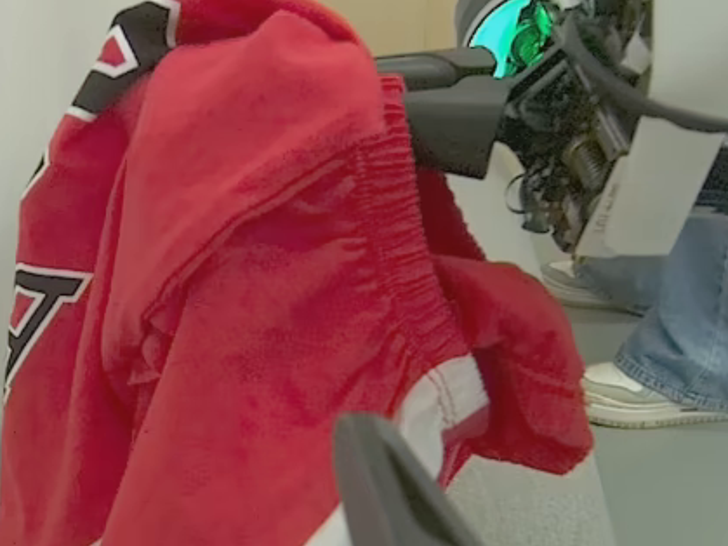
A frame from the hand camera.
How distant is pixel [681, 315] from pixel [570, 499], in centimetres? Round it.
74
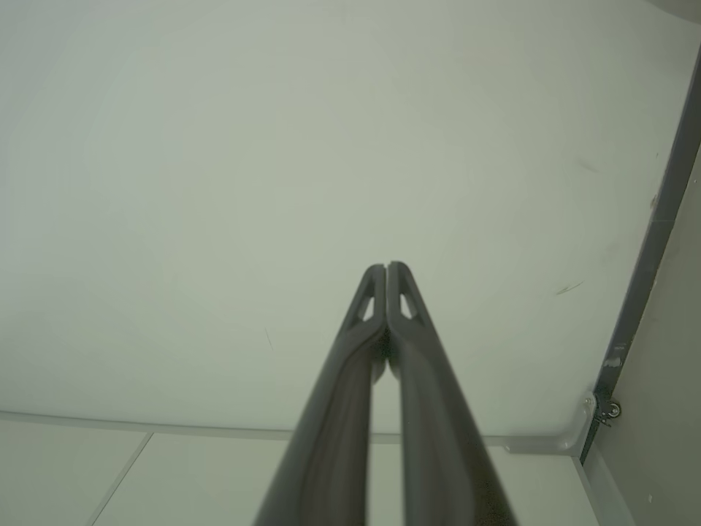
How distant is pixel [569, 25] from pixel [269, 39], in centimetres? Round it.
50
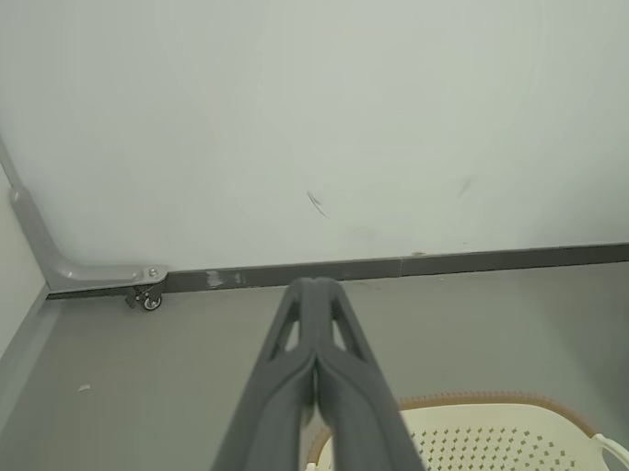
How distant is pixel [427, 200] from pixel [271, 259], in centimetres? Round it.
34
